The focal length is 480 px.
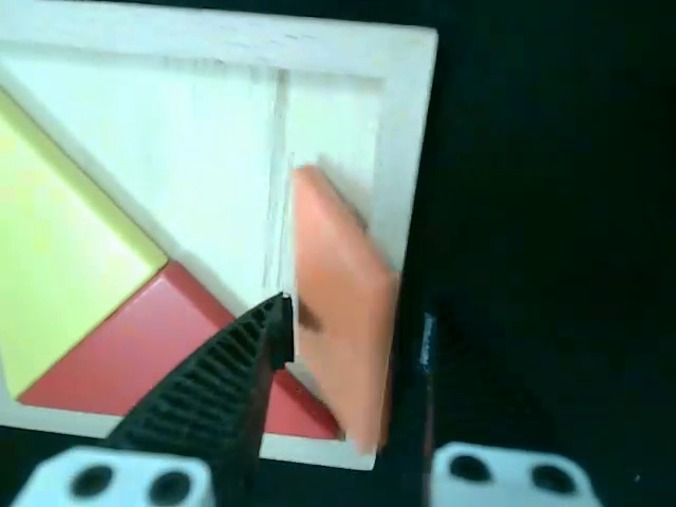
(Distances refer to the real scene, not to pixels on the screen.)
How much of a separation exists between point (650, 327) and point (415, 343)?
0.198 feet

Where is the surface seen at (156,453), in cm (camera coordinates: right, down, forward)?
(-2.9, 3.4, 8.0)

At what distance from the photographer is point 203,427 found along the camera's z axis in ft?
0.281

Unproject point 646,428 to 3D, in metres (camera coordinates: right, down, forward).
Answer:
(0.089, 0.052, 0.136)

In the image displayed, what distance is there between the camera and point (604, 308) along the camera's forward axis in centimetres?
12.5

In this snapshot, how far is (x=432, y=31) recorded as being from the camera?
10.2cm

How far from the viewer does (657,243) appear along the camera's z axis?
0.118 m

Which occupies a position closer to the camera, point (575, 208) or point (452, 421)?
point (452, 421)

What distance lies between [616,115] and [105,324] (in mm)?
139

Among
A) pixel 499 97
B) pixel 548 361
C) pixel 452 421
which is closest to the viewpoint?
pixel 452 421

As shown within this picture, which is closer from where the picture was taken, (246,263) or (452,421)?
(452,421)

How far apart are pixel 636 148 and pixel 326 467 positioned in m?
0.122

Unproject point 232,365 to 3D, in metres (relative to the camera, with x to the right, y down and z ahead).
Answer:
(-0.021, 0.025, 0.100)

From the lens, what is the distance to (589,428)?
13.7cm

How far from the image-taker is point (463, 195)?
0.386 feet

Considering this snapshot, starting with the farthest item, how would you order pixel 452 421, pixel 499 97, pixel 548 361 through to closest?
pixel 548 361, pixel 499 97, pixel 452 421

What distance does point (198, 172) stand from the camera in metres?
0.120

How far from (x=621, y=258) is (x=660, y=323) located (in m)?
0.022

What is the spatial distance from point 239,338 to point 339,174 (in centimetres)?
4.5

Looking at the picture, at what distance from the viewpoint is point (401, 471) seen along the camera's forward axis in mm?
147

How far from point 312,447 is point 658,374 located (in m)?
0.097

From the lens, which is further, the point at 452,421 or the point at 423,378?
the point at 423,378

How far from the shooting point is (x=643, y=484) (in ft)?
0.466
